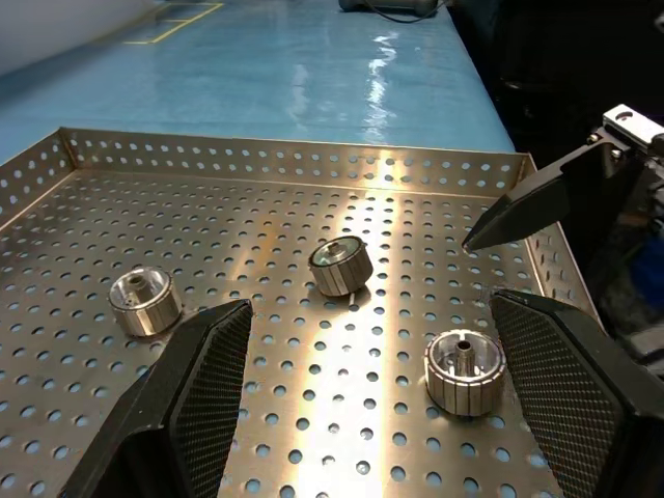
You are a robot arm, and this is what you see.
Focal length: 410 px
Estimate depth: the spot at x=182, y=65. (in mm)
584 mm
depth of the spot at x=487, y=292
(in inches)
9.5 in
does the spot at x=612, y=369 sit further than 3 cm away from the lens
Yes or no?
yes
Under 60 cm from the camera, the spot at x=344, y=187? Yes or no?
yes
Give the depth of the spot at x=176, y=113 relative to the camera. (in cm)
45.5 cm
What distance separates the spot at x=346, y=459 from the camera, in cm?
17.1 cm
